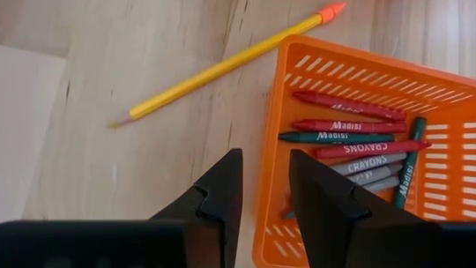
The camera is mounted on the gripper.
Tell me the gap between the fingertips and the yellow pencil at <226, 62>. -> Approximately 97 millimetres.
